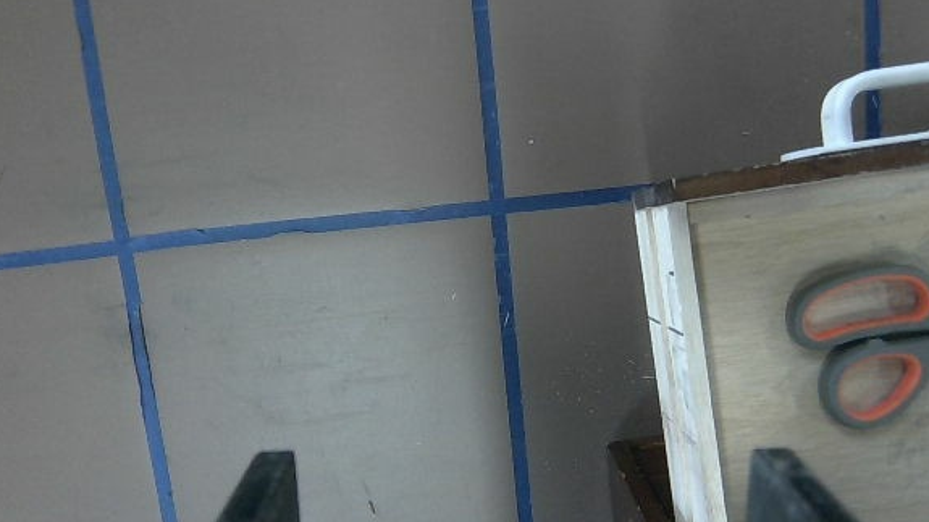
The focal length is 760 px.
Question: How far to go forward till I'm level with the scissors @ (x=892, y=328)?
A. 35.0 cm
B. 20.8 cm
C. 58.9 cm
D. 12.4 cm
Answer: B.

Question: What direction, left or right, puts the gripper in line with the scissors @ (x=892, y=328)?
A. right
B. left
Answer: A.

